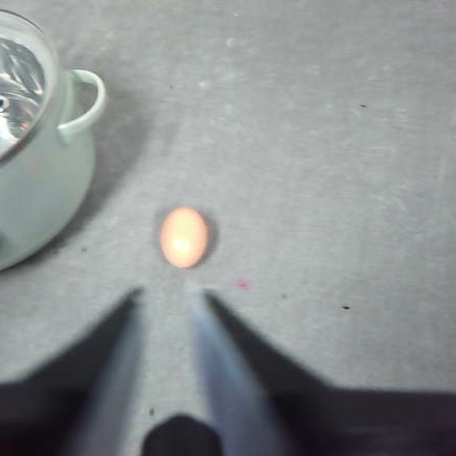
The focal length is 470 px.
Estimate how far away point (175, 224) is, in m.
0.424
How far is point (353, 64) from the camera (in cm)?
56.1
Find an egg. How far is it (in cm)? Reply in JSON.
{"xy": [183, 237], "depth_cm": 41.6}
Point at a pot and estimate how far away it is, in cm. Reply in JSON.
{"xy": [13, 196], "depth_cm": 37.7}
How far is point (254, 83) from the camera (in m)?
0.562
